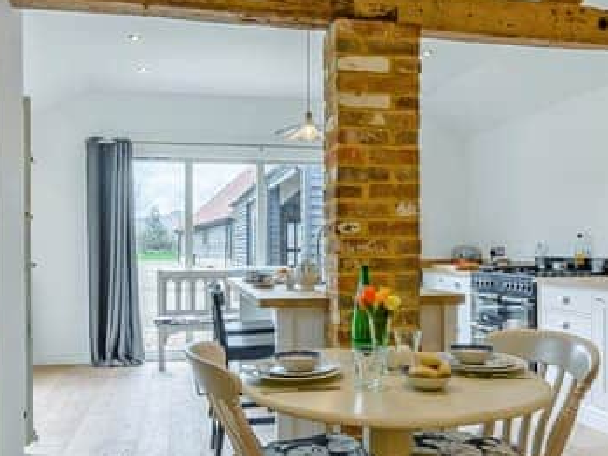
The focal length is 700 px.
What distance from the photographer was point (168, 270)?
22.1ft

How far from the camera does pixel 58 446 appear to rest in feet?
13.2

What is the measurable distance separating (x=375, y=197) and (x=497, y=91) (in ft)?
11.6

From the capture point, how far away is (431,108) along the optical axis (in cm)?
704

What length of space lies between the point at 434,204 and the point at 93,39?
3736mm

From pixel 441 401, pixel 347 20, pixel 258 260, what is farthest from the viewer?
pixel 258 260

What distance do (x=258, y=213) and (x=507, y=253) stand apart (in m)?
2.51

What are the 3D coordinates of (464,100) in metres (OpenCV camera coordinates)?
(1.52, -1.21, 6.48)

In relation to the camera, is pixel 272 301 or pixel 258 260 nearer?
pixel 272 301

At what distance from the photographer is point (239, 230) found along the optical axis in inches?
284

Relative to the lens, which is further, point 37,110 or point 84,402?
point 37,110

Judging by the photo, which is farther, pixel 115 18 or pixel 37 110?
pixel 37 110

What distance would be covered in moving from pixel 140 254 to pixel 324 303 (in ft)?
13.6

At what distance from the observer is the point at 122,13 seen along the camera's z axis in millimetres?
2879

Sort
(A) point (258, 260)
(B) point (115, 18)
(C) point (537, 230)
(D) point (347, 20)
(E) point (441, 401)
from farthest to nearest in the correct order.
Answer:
(A) point (258, 260)
(C) point (537, 230)
(B) point (115, 18)
(D) point (347, 20)
(E) point (441, 401)

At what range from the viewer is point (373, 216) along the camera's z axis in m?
2.91

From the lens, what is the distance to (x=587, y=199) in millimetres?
5291

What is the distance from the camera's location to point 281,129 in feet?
23.1

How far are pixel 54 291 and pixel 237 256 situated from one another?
68.0 inches

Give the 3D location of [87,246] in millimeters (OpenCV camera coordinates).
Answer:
(-1964, 171, 6598)

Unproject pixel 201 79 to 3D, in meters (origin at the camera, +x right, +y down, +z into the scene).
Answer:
(-0.90, -1.31, 6.29)

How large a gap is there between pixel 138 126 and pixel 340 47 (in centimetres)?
432

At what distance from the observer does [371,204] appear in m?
2.91
